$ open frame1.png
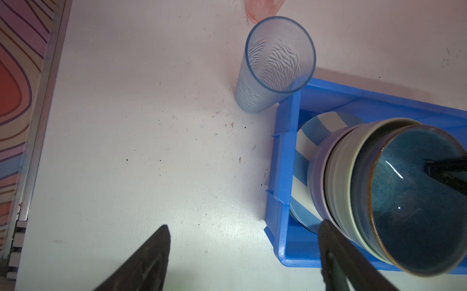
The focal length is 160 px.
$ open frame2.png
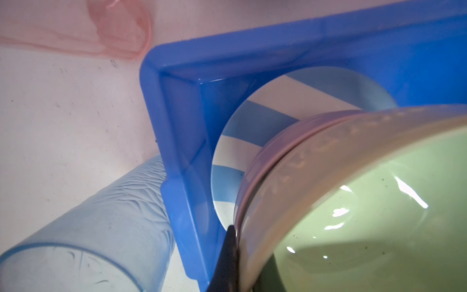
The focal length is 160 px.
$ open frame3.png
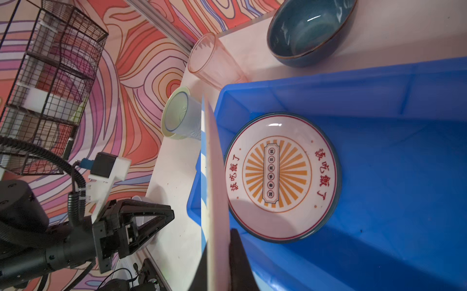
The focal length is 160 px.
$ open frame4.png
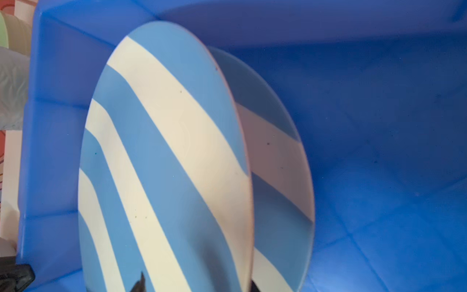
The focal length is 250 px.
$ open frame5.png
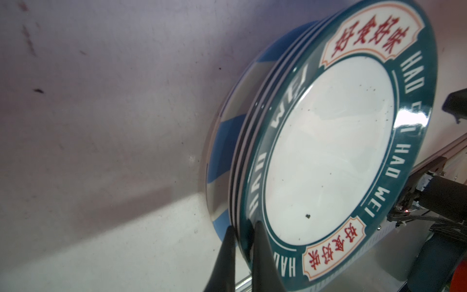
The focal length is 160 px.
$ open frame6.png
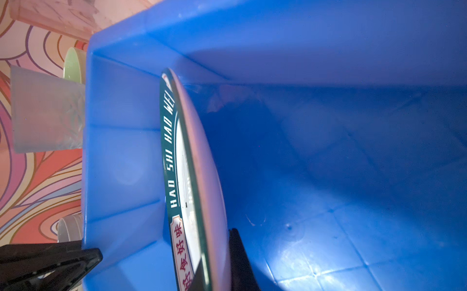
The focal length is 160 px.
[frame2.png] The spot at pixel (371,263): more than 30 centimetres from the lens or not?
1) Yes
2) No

2)

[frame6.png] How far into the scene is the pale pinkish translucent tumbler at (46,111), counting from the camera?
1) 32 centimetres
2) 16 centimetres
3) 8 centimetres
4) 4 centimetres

2)

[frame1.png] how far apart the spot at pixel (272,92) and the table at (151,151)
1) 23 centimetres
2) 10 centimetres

1)

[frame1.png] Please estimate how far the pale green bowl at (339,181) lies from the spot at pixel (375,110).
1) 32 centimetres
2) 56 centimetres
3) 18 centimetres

3)

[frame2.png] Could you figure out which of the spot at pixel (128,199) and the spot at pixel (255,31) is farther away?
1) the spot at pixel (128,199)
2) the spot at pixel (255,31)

1)

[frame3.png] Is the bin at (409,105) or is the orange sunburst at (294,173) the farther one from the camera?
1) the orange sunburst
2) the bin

1)

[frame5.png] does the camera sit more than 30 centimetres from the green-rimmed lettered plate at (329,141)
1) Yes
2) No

2)

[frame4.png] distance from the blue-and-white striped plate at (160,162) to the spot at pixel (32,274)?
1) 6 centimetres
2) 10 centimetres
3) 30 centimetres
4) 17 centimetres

4)

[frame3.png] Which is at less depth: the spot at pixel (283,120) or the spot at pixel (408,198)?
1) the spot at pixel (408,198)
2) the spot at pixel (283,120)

1)

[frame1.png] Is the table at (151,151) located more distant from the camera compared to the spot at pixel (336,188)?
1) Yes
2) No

1)

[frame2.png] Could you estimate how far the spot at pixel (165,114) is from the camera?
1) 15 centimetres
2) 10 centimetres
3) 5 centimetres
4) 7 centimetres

2)

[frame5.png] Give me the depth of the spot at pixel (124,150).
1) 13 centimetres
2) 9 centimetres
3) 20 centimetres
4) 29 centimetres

2)

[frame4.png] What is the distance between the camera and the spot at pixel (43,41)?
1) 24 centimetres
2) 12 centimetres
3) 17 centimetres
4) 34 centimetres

3)

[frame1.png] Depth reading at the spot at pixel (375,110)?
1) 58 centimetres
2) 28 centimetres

2)

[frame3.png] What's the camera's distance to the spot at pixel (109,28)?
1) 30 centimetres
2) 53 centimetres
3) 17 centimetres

2)

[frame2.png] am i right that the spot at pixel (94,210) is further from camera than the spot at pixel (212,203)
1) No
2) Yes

1)

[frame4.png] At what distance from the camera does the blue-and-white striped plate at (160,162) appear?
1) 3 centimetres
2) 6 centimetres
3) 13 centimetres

3)

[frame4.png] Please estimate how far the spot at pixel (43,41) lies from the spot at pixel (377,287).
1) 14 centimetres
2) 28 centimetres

2)

